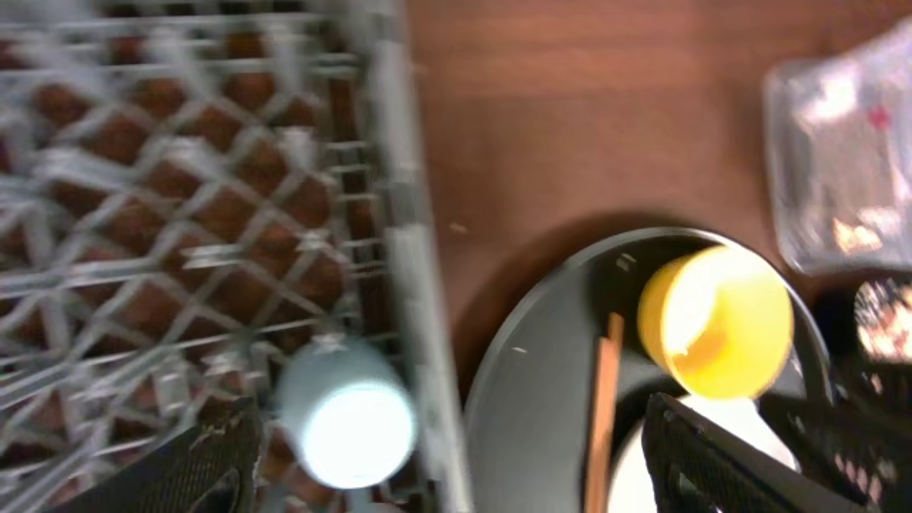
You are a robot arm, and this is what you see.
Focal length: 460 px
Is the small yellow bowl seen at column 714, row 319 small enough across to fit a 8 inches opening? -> yes
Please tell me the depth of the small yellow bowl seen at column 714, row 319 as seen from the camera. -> That's 402 millimetres.
